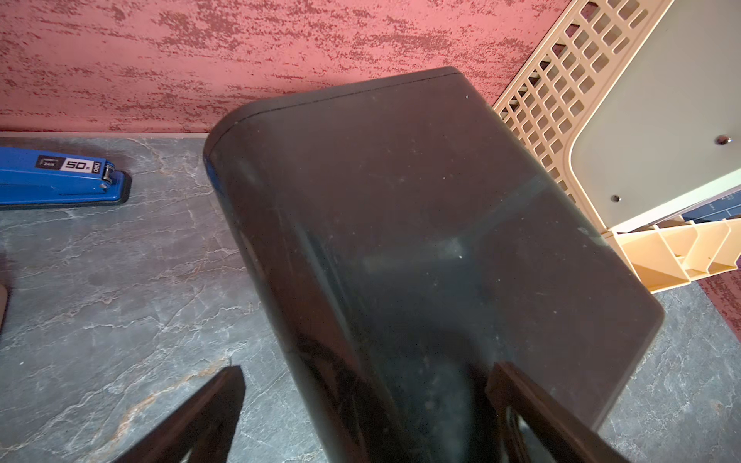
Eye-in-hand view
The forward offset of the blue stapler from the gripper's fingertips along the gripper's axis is 6.6 in.
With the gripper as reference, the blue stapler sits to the left.
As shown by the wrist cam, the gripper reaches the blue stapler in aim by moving up.
